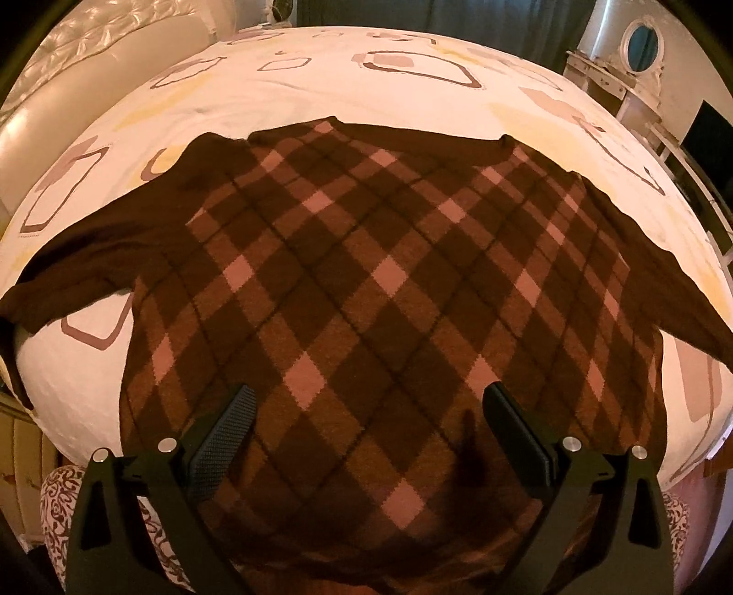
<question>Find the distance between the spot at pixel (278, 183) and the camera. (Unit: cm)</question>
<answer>19.2cm</answer>
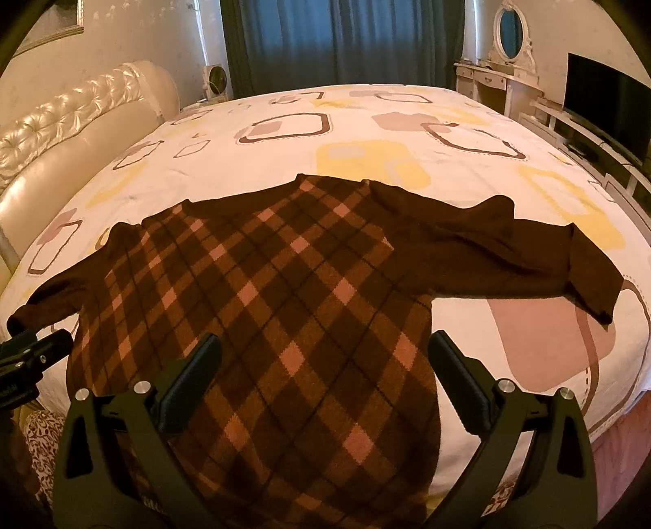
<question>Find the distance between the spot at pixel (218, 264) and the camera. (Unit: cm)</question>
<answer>24.7cm</answer>
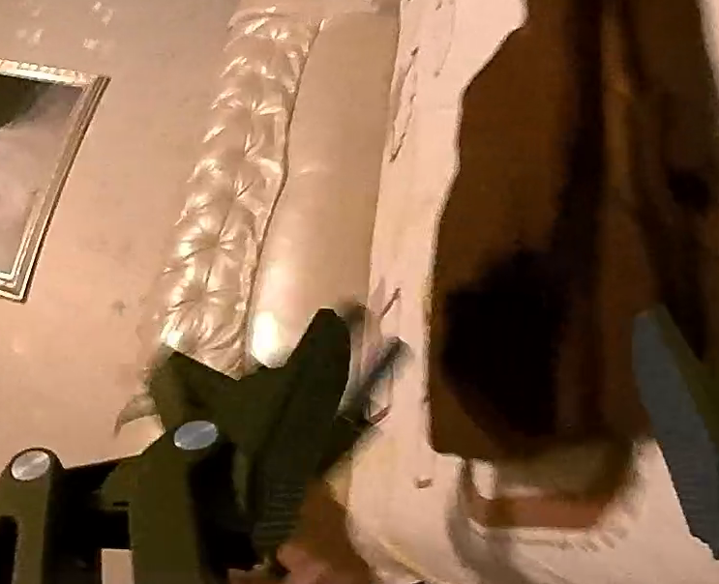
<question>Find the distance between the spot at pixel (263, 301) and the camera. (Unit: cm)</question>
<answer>139.9cm</answer>
